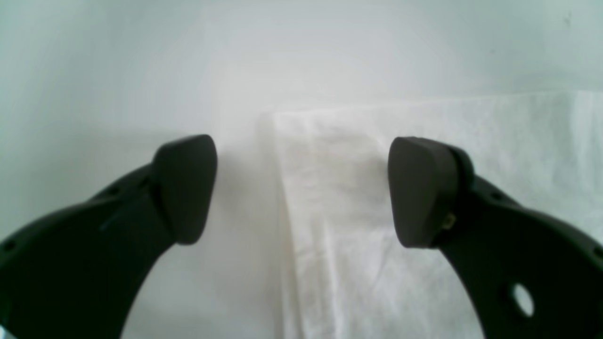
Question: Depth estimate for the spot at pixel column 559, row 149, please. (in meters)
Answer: 0.134m.

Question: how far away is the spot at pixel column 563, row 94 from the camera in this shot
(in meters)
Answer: 0.134m.

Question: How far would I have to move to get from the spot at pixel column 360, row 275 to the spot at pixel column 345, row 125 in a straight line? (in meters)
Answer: 0.074m.

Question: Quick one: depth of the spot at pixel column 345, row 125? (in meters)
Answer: 0.128m.

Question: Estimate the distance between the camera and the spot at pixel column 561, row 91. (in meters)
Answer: 0.134m.

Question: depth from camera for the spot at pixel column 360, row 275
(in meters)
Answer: 0.124m.

